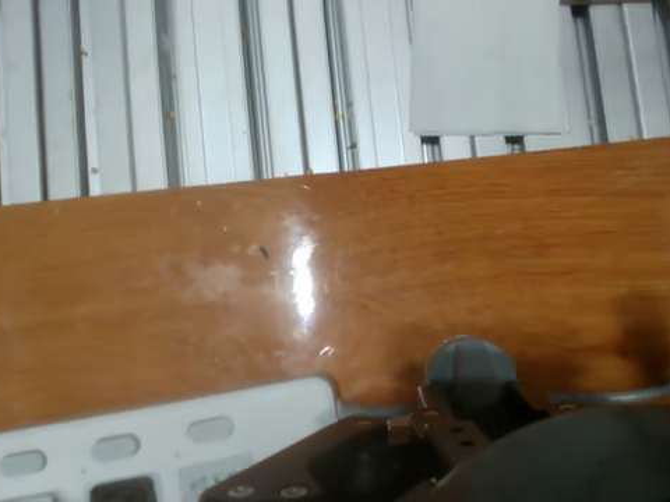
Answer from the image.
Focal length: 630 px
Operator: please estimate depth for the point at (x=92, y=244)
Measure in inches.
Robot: 13.1 in
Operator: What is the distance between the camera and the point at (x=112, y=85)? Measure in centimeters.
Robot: 34.4 cm
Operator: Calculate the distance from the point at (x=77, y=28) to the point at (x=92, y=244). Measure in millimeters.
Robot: 118 mm
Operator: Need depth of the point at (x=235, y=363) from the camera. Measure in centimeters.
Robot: 32.3 cm
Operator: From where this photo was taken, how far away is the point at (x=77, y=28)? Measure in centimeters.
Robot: 34.8 cm
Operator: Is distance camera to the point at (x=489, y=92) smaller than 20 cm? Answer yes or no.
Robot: no
